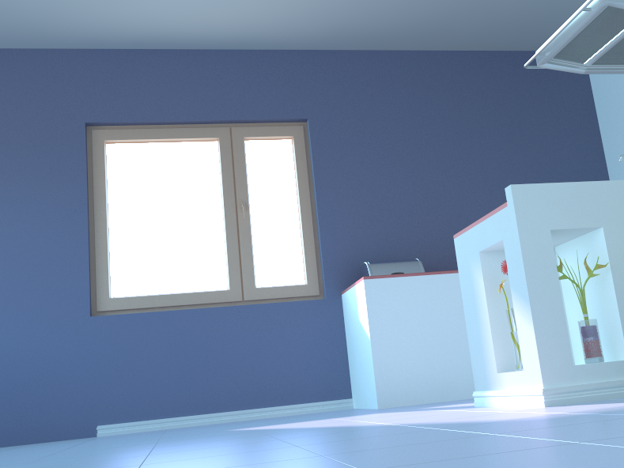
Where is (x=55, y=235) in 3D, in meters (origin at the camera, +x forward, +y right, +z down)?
(4.40, -1.59, 0.01)

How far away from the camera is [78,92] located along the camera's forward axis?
15.2ft

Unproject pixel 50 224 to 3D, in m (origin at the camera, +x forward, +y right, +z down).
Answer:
(4.41, -1.62, -0.06)

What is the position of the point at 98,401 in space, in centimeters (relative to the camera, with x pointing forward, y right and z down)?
(422, -127, 100)

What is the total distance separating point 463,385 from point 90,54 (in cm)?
320

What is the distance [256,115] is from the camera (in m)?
4.81

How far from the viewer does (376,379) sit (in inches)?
155

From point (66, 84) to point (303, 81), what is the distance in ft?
5.17

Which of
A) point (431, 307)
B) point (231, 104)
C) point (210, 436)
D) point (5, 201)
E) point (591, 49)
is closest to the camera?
point (210, 436)

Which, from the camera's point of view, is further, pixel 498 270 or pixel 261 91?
pixel 261 91

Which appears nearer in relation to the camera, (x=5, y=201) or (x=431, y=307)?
(x=431, y=307)

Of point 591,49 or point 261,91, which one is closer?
point 591,49

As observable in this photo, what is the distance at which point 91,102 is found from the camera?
4.63 meters

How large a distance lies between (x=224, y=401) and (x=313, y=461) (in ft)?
10.1

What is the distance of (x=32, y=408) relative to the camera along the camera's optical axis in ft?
13.6

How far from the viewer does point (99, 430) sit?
4.17 meters

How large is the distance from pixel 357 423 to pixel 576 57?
206cm

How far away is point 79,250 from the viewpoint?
440cm

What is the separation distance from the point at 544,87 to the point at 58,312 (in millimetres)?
3786

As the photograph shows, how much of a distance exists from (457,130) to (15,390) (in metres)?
3.37

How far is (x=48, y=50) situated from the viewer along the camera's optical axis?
15.3 ft

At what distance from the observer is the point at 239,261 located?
15.1ft

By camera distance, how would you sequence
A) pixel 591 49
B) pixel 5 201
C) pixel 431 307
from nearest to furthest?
pixel 591 49, pixel 431 307, pixel 5 201
